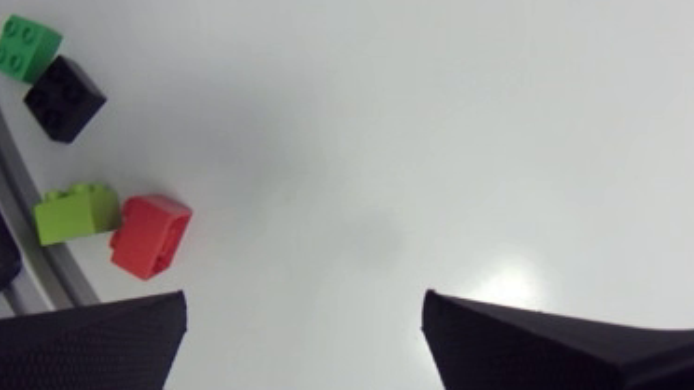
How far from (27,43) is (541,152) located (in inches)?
10.86

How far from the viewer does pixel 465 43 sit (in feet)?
0.66

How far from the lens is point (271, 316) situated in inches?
7.75

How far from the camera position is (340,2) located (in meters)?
0.20

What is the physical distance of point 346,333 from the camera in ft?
0.66

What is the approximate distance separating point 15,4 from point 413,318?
0.960ft

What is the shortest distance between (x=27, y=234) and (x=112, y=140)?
0.07 m

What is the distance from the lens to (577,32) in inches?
8.10

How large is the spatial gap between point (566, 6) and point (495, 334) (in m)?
0.21

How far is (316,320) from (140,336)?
4.97 inches

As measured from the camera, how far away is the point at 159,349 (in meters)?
0.09

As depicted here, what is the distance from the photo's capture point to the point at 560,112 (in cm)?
20.6

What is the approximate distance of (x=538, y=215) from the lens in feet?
0.68

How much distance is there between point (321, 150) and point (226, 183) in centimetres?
4.7

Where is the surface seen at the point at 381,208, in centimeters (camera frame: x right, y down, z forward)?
(1.6, 0.6, 19.9)

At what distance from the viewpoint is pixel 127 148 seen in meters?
0.19

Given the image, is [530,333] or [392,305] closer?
[530,333]

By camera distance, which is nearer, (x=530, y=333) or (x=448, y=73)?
(x=530, y=333)

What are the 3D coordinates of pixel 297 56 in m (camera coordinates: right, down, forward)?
(-0.023, -0.066, 0.194)

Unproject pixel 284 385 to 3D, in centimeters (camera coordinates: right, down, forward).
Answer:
(-3.0, 9.7, 19.8)
